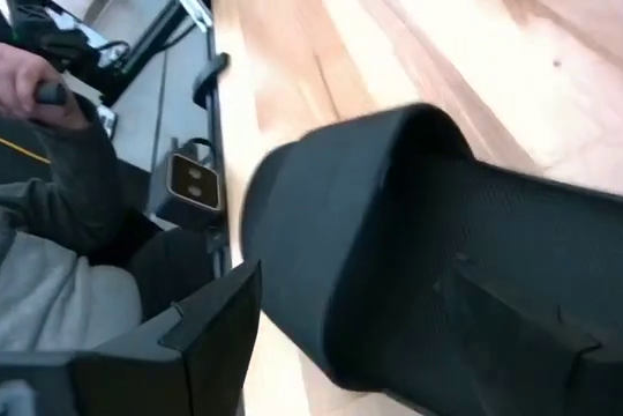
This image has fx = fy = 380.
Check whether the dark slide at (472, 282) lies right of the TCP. yes
